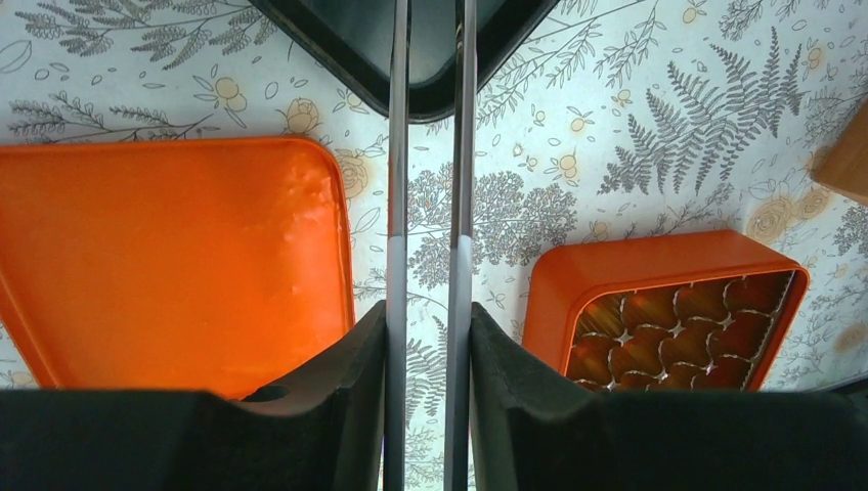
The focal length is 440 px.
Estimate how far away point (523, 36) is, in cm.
22.1
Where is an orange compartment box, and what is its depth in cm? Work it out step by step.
Location: (661, 312)
Opposite edges: (527, 311), (796, 310)
Size in pixels = sqrt((796 - 527)^2 + (311 - 310)^2) = 269 px
Actual size: about 19.6 cm
Distance = focal length * actual size / size in pixels = 440 * 19.6 / 269 = 32.1 cm
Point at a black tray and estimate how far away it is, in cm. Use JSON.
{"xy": [342, 30], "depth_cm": 22.1}
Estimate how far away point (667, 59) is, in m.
0.270
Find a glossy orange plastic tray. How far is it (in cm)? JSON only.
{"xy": [176, 278], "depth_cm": 25.8}
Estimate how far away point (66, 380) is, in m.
0.272
